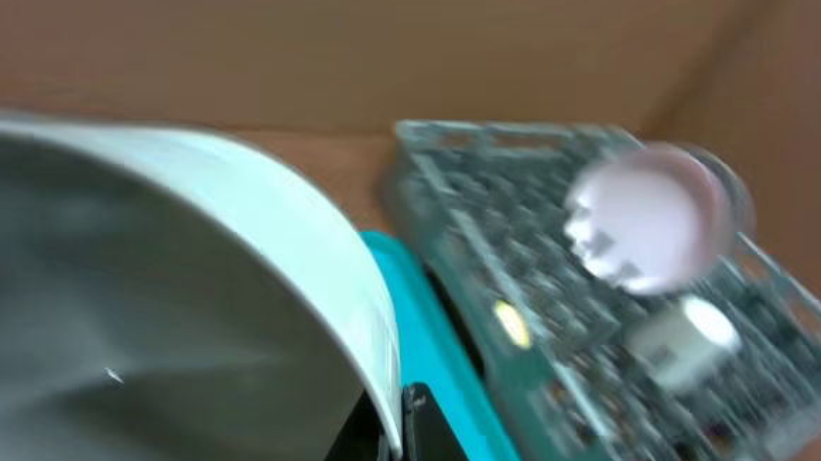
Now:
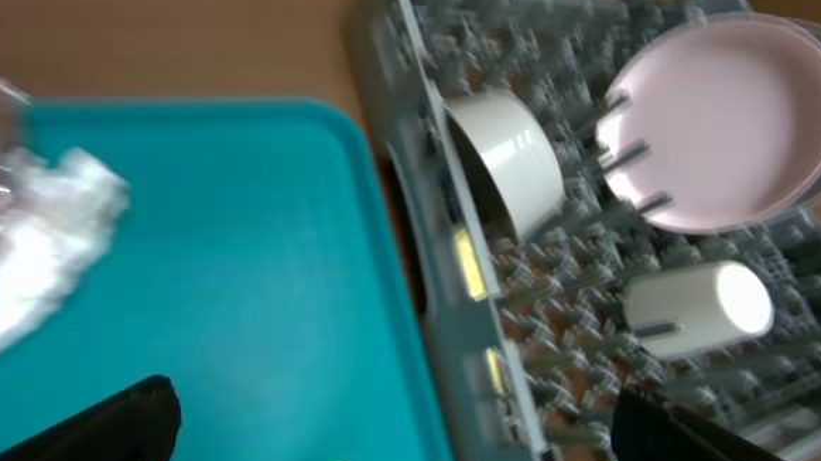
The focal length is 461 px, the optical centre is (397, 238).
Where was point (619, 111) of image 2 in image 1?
[582, 218]
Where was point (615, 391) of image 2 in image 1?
[644, 420]
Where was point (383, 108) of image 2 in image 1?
[422, 234]
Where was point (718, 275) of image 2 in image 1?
[686, 305]
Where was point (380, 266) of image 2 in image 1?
[443, 345]
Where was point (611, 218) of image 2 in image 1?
[598, 293]
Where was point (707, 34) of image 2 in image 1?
[624, 163]
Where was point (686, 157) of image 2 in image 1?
[637, 239]
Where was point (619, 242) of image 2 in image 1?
[610, 308]
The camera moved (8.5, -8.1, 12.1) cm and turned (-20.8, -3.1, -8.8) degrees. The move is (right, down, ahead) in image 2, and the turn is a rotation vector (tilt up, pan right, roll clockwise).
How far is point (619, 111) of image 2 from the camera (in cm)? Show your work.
Same point in image 1: (582, 218)
Lens distortion: small
Without the rotation = (582, 218) rotated by (20.8, 3.1, 8.8) degrees = (642, 73)
Parallax in y = 73 - 111 = -38 px
Pixels from centre = 73 - 238 = -165 px
Depth = (focal length * move down - pixels from centre * move ahead) / parallax = (461 * (-8.1) - (-165) * 12.1) / (-38) = (-3734.1 - (-1996.5)) / (-38) = -1737.6 / (-38) = 45.7 cm
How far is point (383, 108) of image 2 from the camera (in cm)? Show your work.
Same point in image 1: (422, 234)
Lens distortion: small
Without the rotation = (422, 234) rotated by (20.8, 3.1, 8.8) degrees = (464, 65)
Parallax in x = 464 - 383 = 81 px
Pixels from centre = 464 - 397 = 67 px
Depth = (focal length * move right - pixels from centre * move ahead) / parallax = (461 * 8.5 - 67 * 12.1) / 81 = (3918.5 - 810.7) / 81 = 3107.8 / 81 = 38.4 cm
